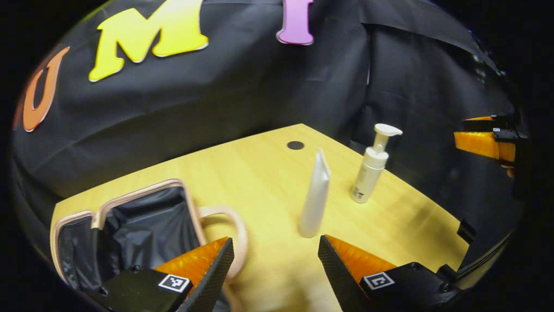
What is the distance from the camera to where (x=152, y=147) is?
0.416 metres

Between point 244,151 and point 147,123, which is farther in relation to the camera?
point 244,151

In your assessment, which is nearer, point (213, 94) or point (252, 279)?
point (252, 279)

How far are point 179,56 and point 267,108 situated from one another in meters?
0.344

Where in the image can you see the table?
(267, 307)

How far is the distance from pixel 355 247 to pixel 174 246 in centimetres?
26.5

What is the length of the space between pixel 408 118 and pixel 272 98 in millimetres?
701

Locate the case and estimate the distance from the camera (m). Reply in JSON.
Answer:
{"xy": [143, 231], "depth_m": 0.222}

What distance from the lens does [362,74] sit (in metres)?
0.658

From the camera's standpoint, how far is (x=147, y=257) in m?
0.178

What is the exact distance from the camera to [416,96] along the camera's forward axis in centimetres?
62.0

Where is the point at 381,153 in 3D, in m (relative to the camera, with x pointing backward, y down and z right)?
(-0.276, -0.008, 0.188)

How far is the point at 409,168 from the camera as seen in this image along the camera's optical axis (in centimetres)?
73.2

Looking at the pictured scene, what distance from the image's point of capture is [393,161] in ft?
2.689

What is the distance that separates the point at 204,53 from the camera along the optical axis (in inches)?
14.44

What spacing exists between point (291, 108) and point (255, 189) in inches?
15.06

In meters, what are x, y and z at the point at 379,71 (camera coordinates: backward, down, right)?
(-0.609, -0.448, 0.458)

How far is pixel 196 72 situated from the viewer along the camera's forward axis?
0.385m

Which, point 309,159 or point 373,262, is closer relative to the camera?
point 373,262

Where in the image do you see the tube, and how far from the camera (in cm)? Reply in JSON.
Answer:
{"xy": [314, 197], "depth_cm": 21.7}
